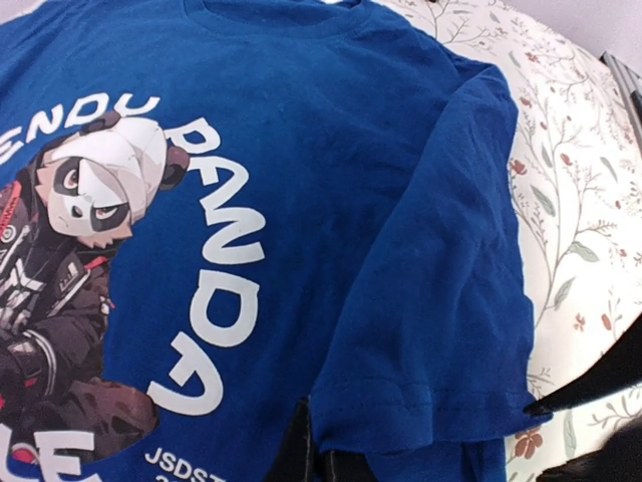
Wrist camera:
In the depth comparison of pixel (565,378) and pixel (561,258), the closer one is pixel (565,378).
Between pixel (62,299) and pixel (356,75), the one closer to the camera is pixel (62,299).
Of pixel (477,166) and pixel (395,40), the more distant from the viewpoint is pixel (395,40).
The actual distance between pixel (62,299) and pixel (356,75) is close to 20 cm.
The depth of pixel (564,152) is 20 cm.
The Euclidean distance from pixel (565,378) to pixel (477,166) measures 11 cm.
